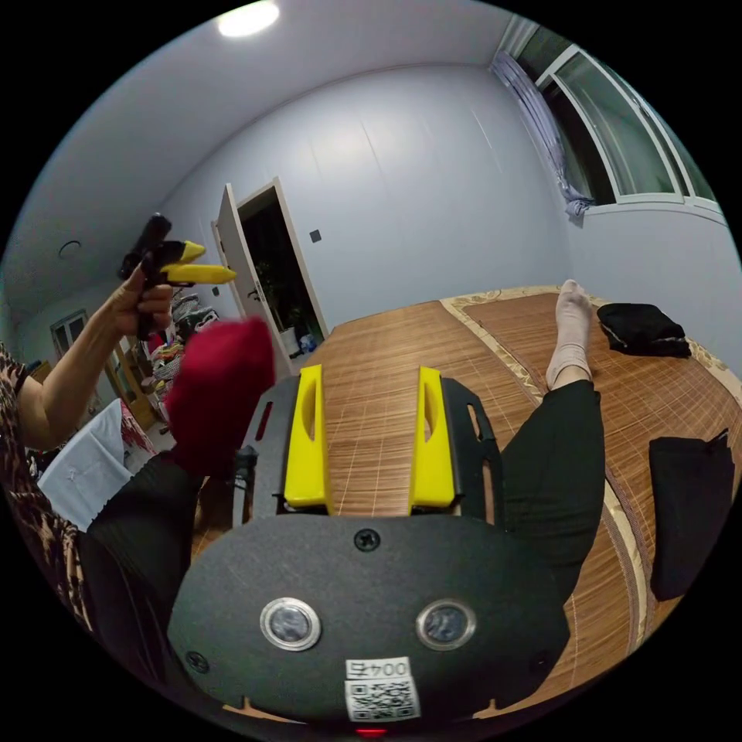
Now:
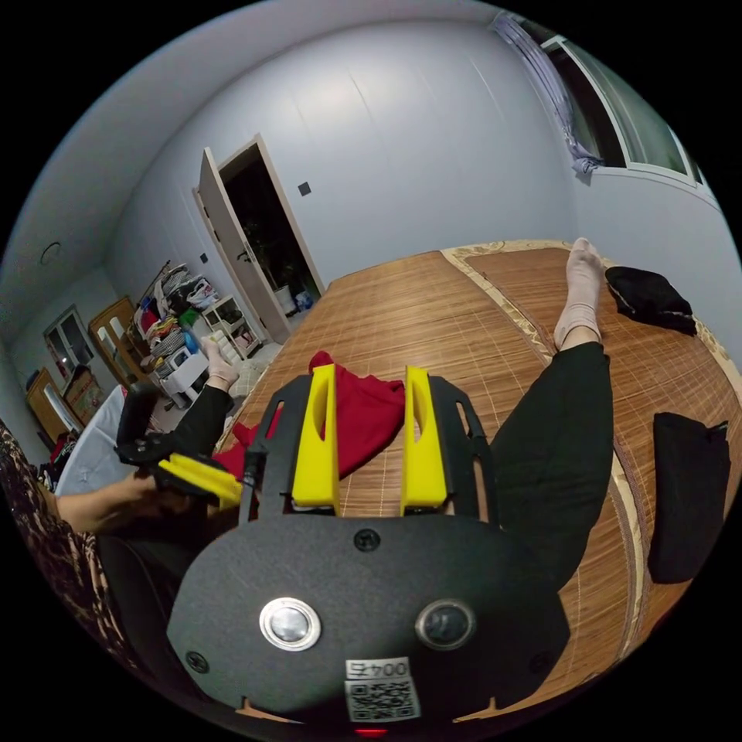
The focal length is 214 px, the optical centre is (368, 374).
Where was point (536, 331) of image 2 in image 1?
[528, 375]
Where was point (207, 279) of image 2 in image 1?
[216, 312]
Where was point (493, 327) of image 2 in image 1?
[486, 372]
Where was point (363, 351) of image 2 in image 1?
[361, 394]
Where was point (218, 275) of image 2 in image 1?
[227, 310]
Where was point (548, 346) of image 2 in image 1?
[540, 388]
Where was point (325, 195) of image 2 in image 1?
[334, 242]
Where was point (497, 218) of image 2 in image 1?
[494, 268]
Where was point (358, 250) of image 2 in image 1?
[362, 298]
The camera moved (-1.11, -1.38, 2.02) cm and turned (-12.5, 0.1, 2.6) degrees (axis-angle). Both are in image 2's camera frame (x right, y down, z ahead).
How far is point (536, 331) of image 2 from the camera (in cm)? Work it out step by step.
In image 1: (528, 375)
Lens distortion: too large to triangulate
Depth ≈ 50.2 cm
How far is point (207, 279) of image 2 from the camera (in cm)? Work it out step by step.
In image 1: (216, 312)
Lens distortion: too large to triangulate
Depth ≈ 252.3 cm
